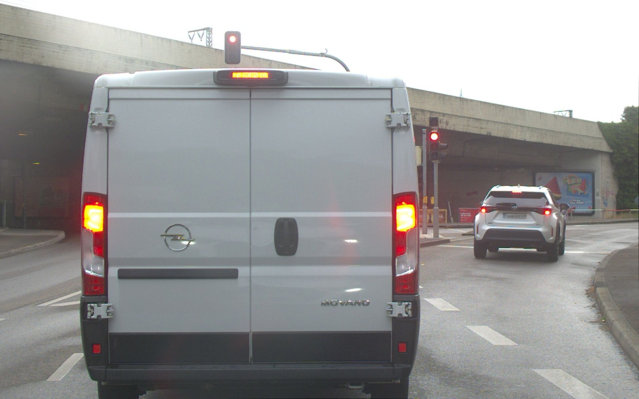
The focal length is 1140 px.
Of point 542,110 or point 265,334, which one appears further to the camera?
point 542,110

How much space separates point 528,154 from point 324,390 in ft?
206

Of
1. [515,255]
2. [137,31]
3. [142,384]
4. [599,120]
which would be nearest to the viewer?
[142,384]

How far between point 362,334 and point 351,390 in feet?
1.47

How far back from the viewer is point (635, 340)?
10909 mm

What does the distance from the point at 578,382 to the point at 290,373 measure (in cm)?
342

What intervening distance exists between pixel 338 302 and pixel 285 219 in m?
0.58

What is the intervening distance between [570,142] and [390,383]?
2436 inches

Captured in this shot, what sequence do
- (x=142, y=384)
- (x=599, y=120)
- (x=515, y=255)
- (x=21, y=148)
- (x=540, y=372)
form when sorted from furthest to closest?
(x=599, y=120)
(x=21, y=148)
(x=515, y=255)
(x=540, y=372)
(x=142, y=384)

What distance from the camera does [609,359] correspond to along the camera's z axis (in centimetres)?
1034

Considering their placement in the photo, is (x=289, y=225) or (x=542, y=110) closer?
(x=289, y=225)

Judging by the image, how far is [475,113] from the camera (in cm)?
5824

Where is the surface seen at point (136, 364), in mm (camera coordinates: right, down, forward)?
(-1044, 972, 6597)

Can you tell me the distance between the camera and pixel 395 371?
6.64 meters

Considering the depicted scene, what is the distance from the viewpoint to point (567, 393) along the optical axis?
8.61m

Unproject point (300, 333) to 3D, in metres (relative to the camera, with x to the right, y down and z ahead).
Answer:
(-0.10, 0.80, 6.66)

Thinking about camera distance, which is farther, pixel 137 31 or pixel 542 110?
pixel 542 110

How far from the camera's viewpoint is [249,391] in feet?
22.4

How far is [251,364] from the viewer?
21.8 feet

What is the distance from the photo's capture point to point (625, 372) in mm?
9667

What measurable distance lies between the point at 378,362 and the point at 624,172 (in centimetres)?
6931

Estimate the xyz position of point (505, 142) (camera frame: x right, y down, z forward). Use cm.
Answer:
(1083, -302, 6575)

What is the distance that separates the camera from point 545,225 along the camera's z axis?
2332cm
